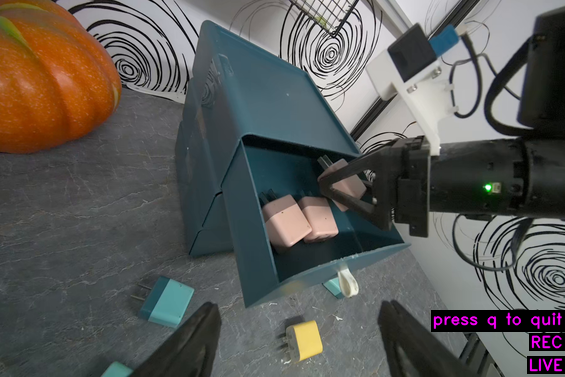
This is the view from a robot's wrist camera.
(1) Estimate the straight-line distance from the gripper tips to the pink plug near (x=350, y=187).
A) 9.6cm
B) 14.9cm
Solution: B
